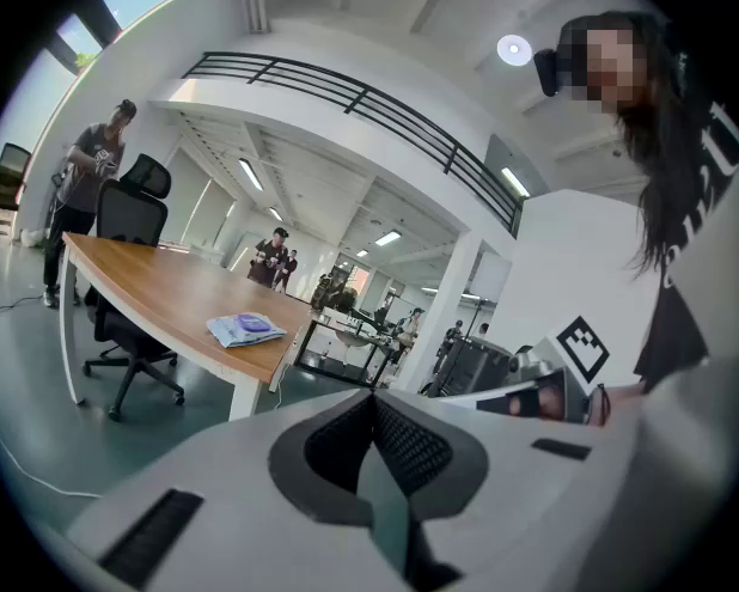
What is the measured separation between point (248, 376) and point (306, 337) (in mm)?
1564

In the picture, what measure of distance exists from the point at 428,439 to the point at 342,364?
2.456 metres

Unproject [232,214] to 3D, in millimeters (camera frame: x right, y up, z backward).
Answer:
(-4047, 2425, -4350)

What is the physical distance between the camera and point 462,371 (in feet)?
5.335

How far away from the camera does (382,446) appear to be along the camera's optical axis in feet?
0.286

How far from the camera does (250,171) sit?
8.733ft

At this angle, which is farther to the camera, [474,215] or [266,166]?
[266,166]

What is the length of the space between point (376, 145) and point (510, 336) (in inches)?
112.64

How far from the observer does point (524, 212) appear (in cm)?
237.1

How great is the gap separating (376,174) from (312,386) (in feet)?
8.076

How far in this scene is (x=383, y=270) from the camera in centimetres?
439.3

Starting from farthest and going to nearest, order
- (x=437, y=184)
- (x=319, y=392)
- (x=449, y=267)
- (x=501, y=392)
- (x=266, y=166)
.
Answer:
(x=266, y=166), (x=449, y=267), (x=437, y=184), (x=319, y=392), (x=501, y=392)

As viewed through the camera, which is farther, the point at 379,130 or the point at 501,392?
the point at 379,130

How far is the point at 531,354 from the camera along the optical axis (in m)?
0.149

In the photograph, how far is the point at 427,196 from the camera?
1.944 m

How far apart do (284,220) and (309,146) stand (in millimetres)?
3032

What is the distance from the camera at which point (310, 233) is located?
4584mm

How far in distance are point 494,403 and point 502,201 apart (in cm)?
361.1

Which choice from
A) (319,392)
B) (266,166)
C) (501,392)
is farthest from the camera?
(266,166)

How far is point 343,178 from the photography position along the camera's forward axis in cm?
263.4

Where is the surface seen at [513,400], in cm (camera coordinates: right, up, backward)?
(11.0, -7.9, -10.4)

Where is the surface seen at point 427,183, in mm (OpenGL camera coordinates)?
(690, 1347, -1906)

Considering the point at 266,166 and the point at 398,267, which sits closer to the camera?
the point at 266,166
